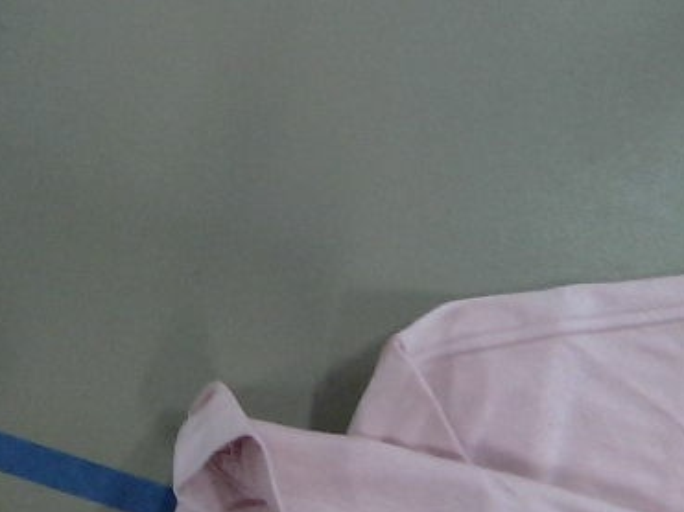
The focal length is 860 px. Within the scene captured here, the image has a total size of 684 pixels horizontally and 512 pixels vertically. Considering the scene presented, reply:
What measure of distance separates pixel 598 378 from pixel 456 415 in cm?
4.7

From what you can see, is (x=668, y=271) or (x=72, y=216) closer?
(x=72, y=216)

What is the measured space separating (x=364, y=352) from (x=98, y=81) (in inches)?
4.65

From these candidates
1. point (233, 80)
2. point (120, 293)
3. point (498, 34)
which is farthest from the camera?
point (498, 34)

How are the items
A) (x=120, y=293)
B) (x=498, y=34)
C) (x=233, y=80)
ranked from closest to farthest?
1. (x=120, y=293)
2. (x=233, y=80)
3. (x=498, y=34)

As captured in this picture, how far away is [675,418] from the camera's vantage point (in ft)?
0.89

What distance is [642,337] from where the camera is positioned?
0.903 feet

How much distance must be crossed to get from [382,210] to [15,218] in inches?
4.41

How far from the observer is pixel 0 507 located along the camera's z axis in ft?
0.77

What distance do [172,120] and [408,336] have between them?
0.324 ft

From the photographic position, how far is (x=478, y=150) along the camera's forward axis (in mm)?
281

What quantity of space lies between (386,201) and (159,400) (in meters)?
0.09

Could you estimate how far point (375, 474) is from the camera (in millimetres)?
248

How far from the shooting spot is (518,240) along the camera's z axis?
0.909ft

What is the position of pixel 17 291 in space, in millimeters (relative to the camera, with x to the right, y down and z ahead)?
(-95, 11, 246)

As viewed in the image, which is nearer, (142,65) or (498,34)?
(142,65)

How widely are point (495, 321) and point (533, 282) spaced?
0.02 m

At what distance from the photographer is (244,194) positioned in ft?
0.87

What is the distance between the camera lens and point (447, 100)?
28.3cm

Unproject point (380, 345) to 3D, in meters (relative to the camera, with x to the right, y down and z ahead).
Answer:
(0.012, 0.027, 0.263)

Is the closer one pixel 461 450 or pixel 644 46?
pixel 461 450

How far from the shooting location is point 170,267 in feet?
0.84

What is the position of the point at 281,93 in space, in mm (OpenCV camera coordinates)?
(-20, -53, 274)
